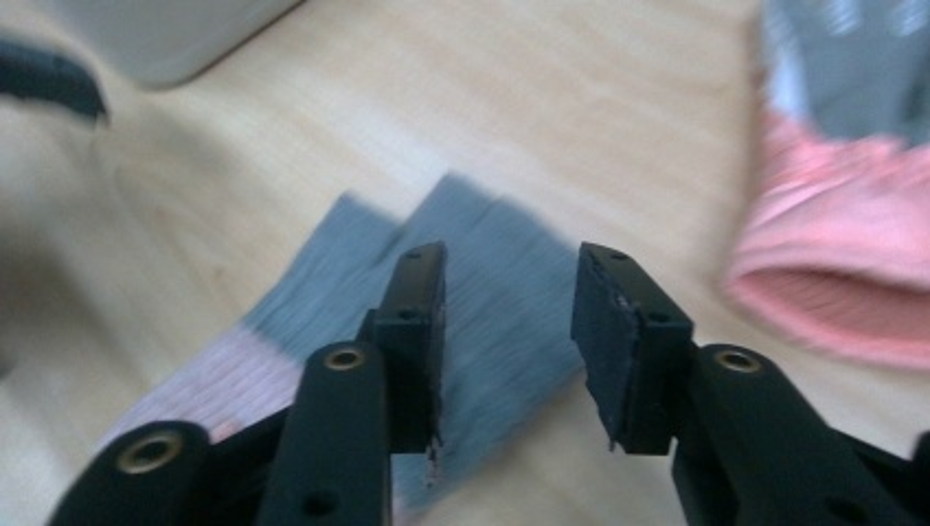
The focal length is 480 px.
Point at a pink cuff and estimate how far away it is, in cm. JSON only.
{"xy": [828, 275], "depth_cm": 14.8}
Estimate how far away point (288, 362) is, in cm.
16.6
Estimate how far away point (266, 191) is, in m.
0.223
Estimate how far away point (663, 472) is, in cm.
15.6
